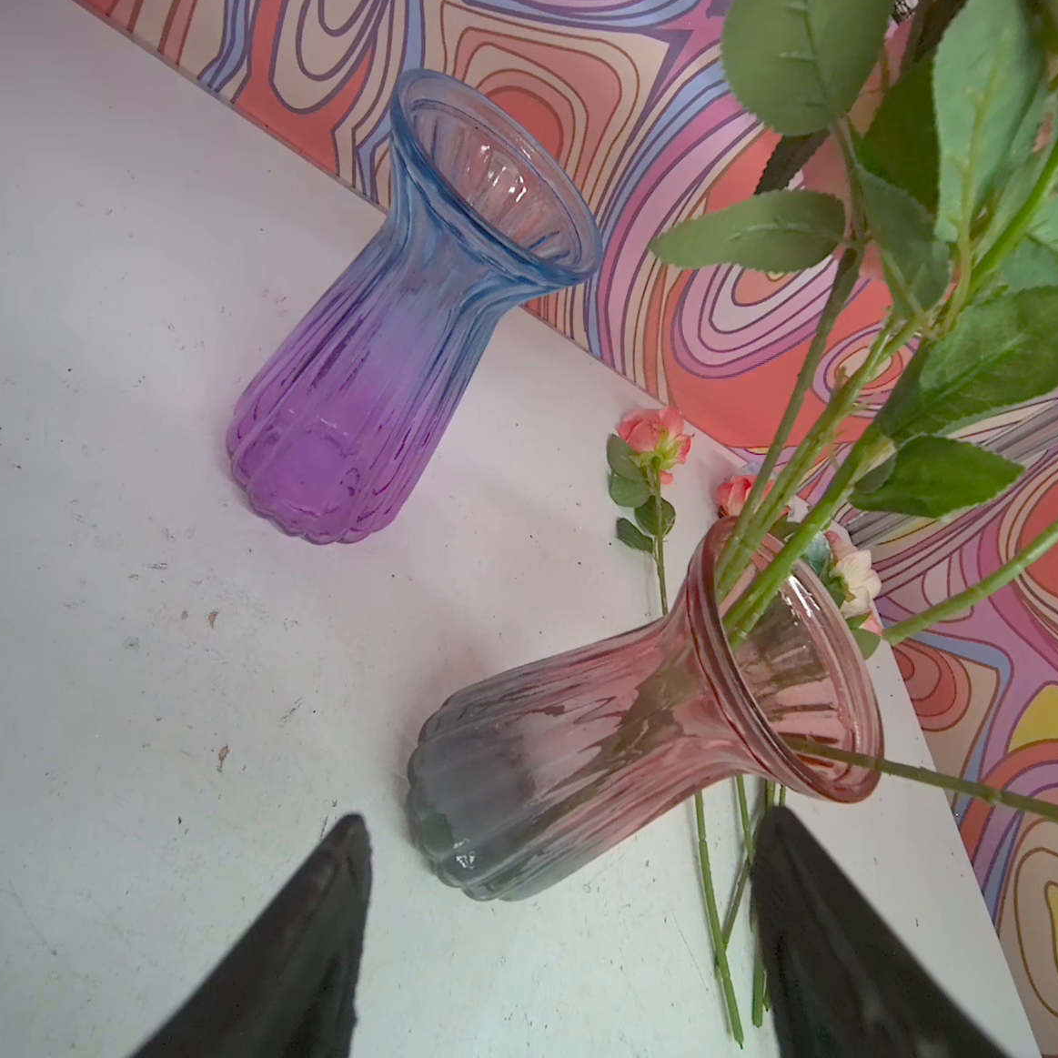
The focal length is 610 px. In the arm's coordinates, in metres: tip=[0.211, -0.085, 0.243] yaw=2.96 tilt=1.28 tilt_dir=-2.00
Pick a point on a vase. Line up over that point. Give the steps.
Vase: at (489, 236)
Where the gripper would land: (155, 991)
Gap right in the picture ≈ -0.016 m (measured parallel to the ground, though from here the point appears right of the landing spot)
Gap up in the picture ≈ 0.187 m
Picture right, in the arm's axes = (cos(yaw), sin(yaw)) = (cos(2.96), sin(2.96)) = (-0.984, 0.181)
Picture up, in the arm's axes = (-sin(yaw), cos(yaw)) = (-0.181, -0.984)
Move = gap right × picture right + gap up × picture up = -0.016 × (-0.984, 0.181) + 0.187 × (-0.181, -0.984) = (-0.018, -0.187) m
New position = tip + move = (0.211, -0.085) + (-0.018, -0.187) = (0.193, -0.272) m
Distance to move = √((-0.018)² + (-0.187)²) = 0.188 m
Lined up to begin with (within 0.02 m)? 0.188 ≥ 0.02, so no
